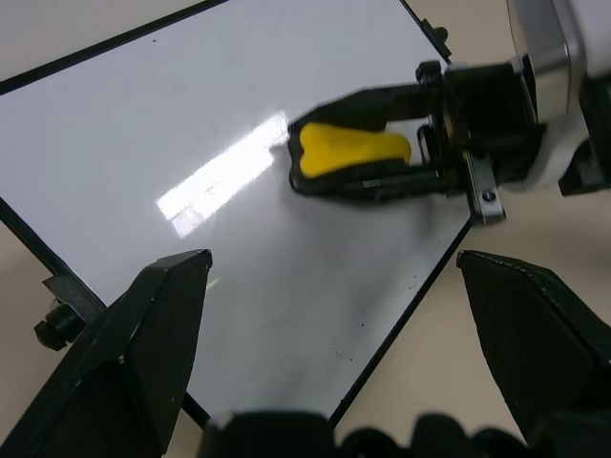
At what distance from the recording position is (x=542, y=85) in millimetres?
123

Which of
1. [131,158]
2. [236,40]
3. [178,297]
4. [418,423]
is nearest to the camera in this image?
[418,423]

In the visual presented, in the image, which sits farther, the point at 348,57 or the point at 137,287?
the point at 348,57

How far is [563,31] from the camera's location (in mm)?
111

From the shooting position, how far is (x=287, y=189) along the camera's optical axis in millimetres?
188

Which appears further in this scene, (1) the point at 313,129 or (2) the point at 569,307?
(1) the point at 313,129

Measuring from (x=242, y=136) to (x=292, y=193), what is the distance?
37 mm

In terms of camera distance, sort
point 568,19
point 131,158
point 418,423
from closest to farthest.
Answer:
point 418,423 → point 568,19 → point 131,158

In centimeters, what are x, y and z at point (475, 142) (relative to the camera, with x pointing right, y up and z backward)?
(7.2, 3.7, -15.9)

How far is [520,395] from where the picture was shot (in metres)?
0.075

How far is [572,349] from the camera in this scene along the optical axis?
0.063 m

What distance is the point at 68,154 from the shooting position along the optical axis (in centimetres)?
14.6

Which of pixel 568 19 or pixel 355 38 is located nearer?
pixel 568 19

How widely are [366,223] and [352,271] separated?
2.8 centimetres

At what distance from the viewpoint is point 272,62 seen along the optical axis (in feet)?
0.670

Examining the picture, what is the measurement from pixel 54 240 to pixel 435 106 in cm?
17.3

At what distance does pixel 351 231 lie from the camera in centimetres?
19.9

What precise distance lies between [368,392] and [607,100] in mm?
151

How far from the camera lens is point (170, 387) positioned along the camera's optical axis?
0.241 ft

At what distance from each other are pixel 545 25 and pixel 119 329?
14.3 cm

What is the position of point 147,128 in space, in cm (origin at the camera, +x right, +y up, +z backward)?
(-6.9, 4.5, -16.5)

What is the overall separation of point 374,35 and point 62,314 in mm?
234

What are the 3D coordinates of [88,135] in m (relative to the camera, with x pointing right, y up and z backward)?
(-0.088, 0.039, -0.152)
